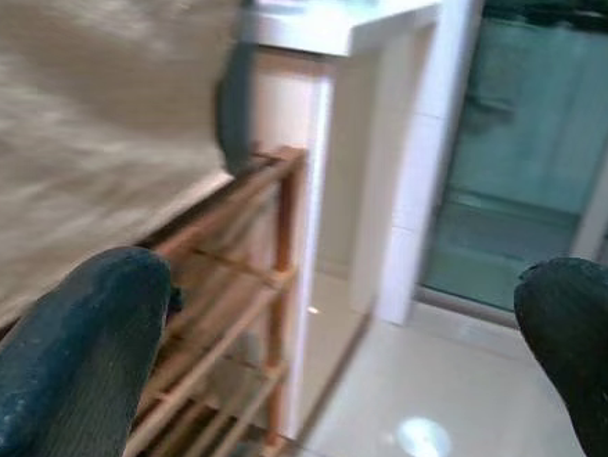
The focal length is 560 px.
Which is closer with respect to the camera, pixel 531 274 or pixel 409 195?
pixel 531 274

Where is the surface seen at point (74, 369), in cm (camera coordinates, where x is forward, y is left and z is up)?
(6.4, 2.7, -1.6)

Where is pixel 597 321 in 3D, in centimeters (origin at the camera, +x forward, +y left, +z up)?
(7.9, -4.2, -1.3)

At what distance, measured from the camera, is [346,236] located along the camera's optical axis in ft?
3.028

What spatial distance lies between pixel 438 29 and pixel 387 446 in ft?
2.555

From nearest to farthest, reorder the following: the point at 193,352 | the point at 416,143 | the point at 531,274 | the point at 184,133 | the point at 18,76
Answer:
1. the point at 531,274
2. the point at 18,76
3. the point at 184,133
4. the point at 193,352
5. the point at 416,143

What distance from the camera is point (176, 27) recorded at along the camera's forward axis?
0.424 metres

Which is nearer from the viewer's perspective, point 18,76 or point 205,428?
point 18,76

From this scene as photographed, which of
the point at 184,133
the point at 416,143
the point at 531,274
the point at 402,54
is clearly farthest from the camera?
the point at 416,143

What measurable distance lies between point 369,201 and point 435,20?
0.361 m

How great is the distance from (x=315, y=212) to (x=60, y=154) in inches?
17.74

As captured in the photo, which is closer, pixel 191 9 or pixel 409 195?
pixel 191 9

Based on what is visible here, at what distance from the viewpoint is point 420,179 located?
3.749ft

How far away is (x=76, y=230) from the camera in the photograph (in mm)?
395

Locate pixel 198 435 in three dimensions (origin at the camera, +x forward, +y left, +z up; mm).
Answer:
(771, 146, -286)

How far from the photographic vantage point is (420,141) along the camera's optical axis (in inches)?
43.77

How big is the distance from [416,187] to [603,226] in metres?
0.397

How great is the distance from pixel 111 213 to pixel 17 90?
125 mm

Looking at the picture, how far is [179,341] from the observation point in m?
0.651

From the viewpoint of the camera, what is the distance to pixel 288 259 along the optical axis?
800 mm

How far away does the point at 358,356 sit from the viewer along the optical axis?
4.061ft

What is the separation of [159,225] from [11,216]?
15.5 centimetres

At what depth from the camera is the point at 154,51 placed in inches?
16.25
